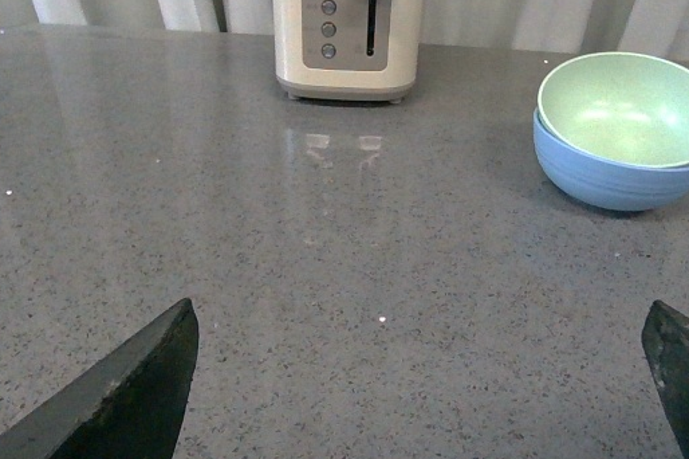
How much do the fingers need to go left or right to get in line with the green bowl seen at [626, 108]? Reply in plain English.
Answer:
The lateral move that lines the hand up with the green bowl seen at [626, 108] is 21.6 centimetres to the right.
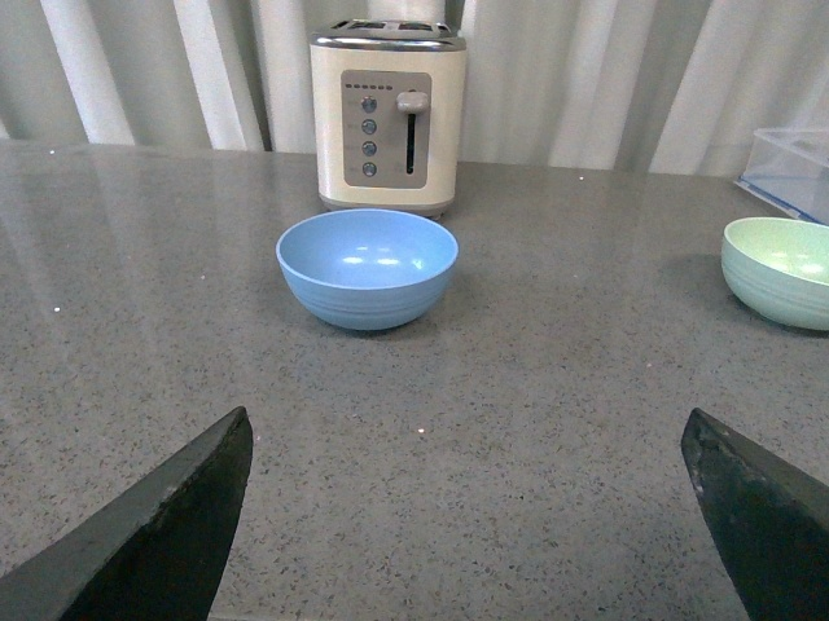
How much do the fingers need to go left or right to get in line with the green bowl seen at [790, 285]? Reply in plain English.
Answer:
The lateral move that lines the hand up with the green bowl seen at [790, 285] is 27.0 centimetres to the right.
